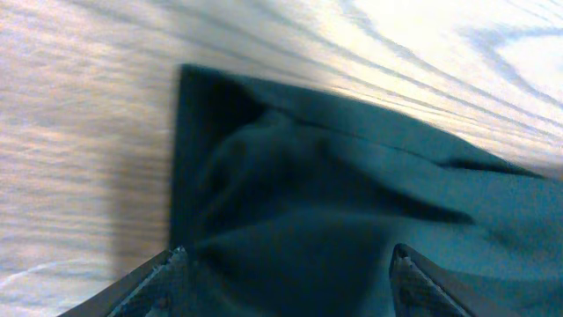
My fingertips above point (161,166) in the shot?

Nope.

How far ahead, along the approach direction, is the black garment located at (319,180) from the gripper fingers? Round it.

~5cm.

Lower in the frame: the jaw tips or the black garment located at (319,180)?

The jaw tips.

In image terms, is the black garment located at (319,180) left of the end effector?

Nope.

